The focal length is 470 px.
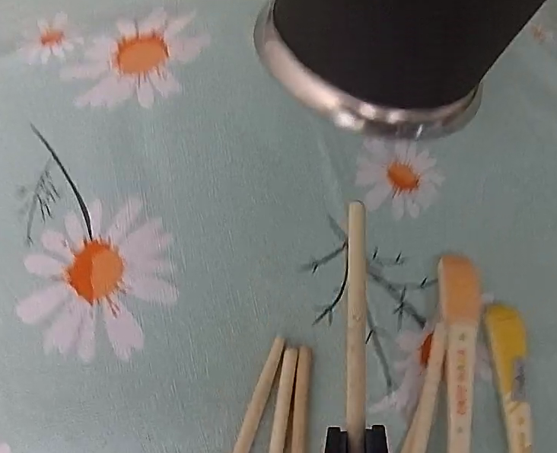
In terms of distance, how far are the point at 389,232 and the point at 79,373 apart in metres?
0.13

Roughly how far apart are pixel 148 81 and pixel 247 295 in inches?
4.34

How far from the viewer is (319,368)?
16.1cm

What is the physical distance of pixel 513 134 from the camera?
0.733 feet

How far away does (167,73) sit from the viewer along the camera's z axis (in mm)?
206

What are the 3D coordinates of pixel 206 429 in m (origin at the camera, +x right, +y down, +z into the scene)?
(-0.026, 0.067, 0.147)

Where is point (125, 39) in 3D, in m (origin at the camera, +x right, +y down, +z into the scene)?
(-0.077, -0.095, 0.213)

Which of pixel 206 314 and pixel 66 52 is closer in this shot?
pixel 206 314

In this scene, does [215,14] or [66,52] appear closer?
[66,52]

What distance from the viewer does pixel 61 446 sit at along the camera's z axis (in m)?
0.14

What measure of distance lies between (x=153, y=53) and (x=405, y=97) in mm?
118

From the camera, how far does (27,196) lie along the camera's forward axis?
0.17 m

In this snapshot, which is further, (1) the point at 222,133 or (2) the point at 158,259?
(1) the point at 222,133

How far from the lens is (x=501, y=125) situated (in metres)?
0.23

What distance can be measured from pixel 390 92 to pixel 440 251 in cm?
7.2

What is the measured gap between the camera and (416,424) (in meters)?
0.15

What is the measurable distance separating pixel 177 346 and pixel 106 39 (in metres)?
0.15

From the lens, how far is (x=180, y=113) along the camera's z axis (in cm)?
19.7

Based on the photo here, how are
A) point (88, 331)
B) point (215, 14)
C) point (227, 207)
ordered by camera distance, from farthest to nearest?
point (215, 14) > point (227, 207) > point (88, 331)

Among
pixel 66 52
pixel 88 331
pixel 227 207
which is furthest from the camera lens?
pixel 66 52

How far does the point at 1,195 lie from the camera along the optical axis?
17.2 cm

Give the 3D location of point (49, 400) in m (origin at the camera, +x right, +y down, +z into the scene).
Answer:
(-0.083, 0.055, 0.143)

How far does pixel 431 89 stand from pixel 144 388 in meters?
0.17
